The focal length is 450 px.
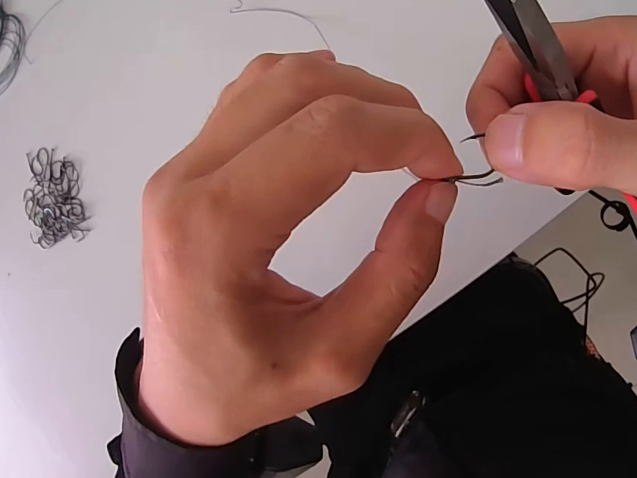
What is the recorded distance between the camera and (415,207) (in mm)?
121

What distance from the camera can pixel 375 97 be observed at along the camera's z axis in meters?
0.11

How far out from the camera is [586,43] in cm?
10.9

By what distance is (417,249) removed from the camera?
118 millimetres

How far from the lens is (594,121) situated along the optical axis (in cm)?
8.9

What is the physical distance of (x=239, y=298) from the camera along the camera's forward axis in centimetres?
10.4

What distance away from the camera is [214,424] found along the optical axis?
0.13 metres

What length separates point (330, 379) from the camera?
0.12m

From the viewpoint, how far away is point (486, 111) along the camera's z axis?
124 mm
